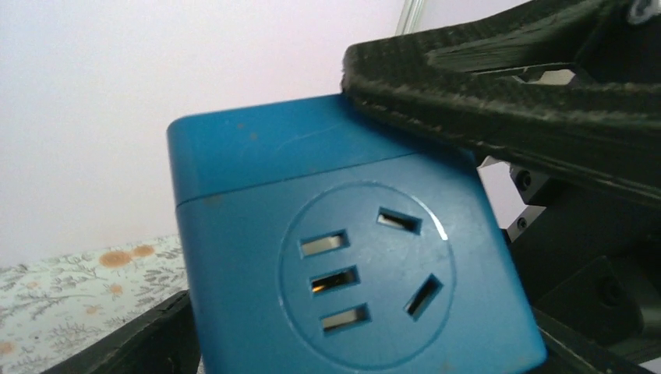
[INFO] nearest to cam (pixel (478, 332)|pixel (75, 100)): pixel (478, 332)
[INFO] depth reading for pixel (217, 76): 20 in
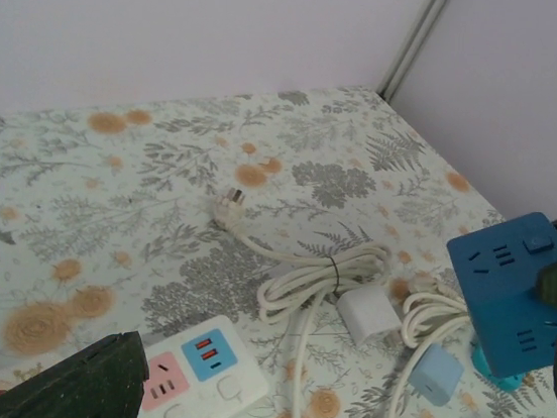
[INFO] nearest to cam (pixel (485, 80)|pixel (89, 242)): pixel (89, 242)
[INFO] depth reading for pixel (354, 15): 26 in
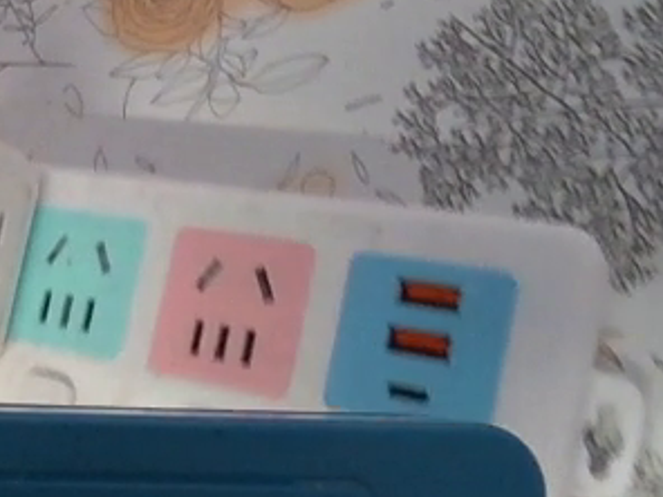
[INFO] depth reading for pixel (348, 233): 8 in
